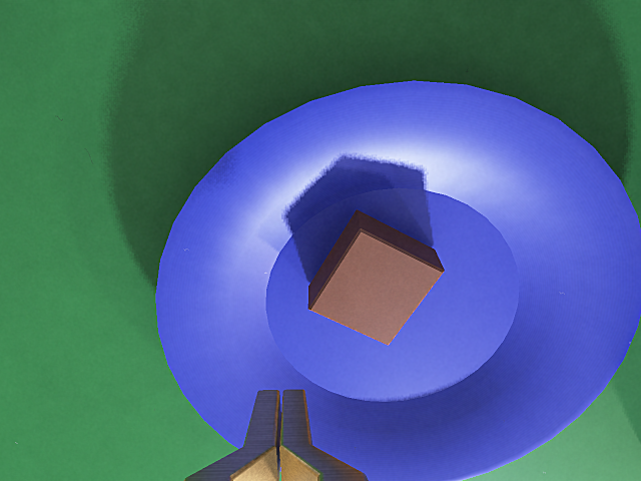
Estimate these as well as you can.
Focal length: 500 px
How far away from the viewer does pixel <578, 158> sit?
Along the camera's viewing axis, pixel <578, 158> is 14.7 cm out.
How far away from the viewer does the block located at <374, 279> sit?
Along the camera's viewing axis, the block located at <374, 279> is 16.0 cm out.
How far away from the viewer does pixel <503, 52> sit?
Along the camera's viewing axis, pixel <503, 52> is 15.0 cm out.
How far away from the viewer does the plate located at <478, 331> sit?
Along the camera's viewing axis, the plate located at <478, 331> is 18.9 cm out.
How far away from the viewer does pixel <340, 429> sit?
Along the camera's viewing axis, pixel <340, 429> is 20.3 cm out.
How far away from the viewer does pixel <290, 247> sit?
Along the camera's viewing axis, pixel <290, 247> is 17.3 cm out.
